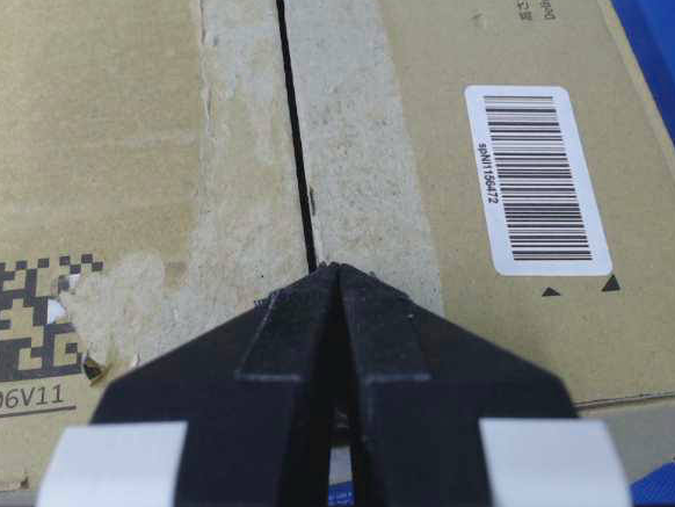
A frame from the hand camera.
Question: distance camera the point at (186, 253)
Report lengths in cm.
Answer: The point at (186, 253) sits about 14.7 cm away.

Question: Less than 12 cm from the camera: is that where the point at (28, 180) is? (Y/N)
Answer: N.

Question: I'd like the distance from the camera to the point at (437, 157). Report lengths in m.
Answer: The point at (437, 157) sits about 0.159 m away.

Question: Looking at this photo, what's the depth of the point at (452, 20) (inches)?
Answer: Somewhere near 7.0 in.

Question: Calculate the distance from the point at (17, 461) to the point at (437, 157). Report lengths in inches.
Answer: About 3.9 in.

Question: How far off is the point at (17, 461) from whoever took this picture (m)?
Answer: Roughly 0.130 m from the viewpoint.

